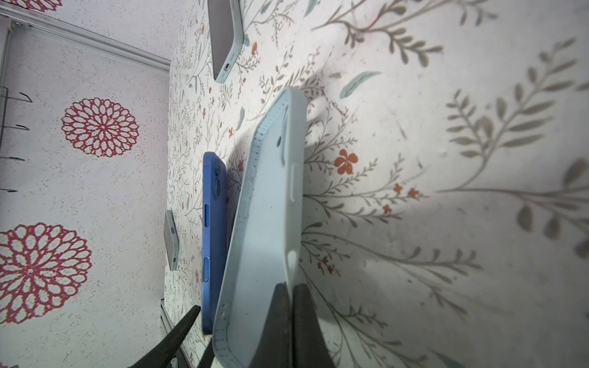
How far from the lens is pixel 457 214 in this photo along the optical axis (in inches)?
2.90

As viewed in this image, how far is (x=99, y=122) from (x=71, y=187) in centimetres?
18.9

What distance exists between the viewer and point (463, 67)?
2.92 inches

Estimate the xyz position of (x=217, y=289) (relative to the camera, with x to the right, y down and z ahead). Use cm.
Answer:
(-6.2, 8.5, 16.8)

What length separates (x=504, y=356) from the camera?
0.208 feet

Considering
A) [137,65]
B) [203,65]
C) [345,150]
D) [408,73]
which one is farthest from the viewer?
[137,65]

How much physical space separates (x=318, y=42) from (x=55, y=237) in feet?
2.518

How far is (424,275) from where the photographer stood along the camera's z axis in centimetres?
8.1

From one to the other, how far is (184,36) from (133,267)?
62.0 centimetres

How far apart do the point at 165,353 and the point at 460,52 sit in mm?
232

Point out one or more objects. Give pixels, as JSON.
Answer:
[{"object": "case", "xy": [264, 223]}]

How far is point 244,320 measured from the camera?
0.124 metres

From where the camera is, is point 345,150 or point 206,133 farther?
point 206,133

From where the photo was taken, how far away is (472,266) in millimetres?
70

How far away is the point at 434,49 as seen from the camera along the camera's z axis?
0.081 meters

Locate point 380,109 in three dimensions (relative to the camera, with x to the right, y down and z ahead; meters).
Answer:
(0.042, -0.031, 0.099)

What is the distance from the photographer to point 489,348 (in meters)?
0.066

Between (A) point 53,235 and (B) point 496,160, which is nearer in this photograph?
(B) point 496,160
